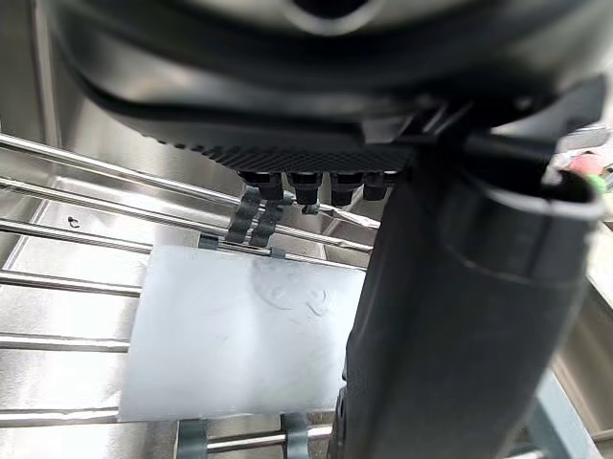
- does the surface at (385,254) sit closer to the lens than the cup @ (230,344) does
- yes
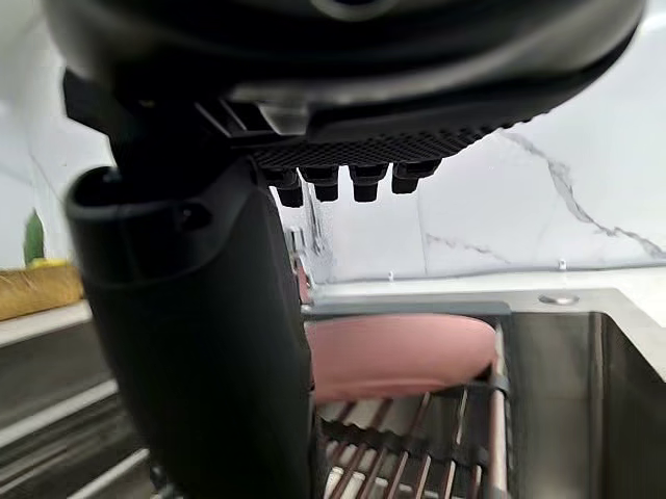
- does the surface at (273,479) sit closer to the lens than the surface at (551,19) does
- no
